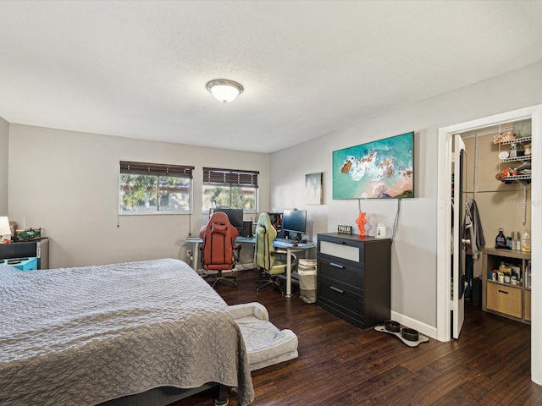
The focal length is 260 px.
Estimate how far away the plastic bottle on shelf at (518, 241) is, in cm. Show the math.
Edge pixels: (517, 231), (518, 250)
Actual span ≈ 24.3 cm
Span in pixels = sqrt((518 - 517)^2 + (250 - 231)^2) = 19 px
Depth = focal length * actual span / span in pixels = 260 * 24.3 / 19 = 332.5 cm
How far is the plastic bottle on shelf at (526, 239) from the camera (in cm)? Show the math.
Edge pixels: (526, 230), (525, 251)
Actual span ≈ 27.0 cm
Span in pixels = sqrt((526 - 525)^2 + (251 - 230)^2) = 21 px
Depth = focal length * actual span / span in pixels = 260 * 27.0 / 21 = 334.3 cm
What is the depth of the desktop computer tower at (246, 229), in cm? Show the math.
Edge pixels: (246, 220), (246, 237)
Actual span ≈ 33.6 cm
Span in pixels = 237 - 220 = 17 px
Depth = focal length * actual span / span in pixels = 260 * 33.6 / 17 = 513.9 cm
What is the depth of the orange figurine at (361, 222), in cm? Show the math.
Edge pixels: (362, 211), (360, 236)
Actual span ≈ 32.0 cm
Span in pixels = sqrt((362 - 360)^2 + (236 - 211)^2) = 25 px
Depth = focal length * actual span / span in pixels = 260 * 32.0 / 25 = 332.8 cm
